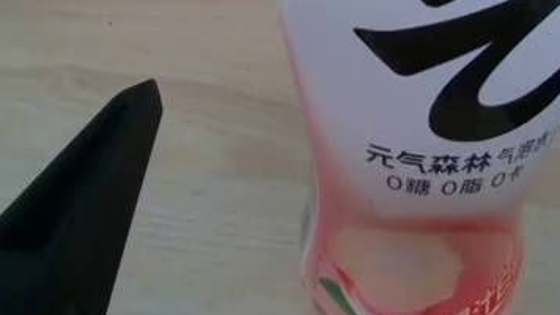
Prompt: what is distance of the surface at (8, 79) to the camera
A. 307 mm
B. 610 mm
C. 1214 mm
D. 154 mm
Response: A.

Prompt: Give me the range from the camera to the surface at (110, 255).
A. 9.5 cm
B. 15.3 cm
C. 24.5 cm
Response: A.

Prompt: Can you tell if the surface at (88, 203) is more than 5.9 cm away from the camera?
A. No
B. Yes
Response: B.

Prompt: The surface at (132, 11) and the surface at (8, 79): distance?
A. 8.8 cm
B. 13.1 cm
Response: A.

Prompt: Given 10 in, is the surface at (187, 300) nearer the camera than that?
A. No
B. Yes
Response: B.

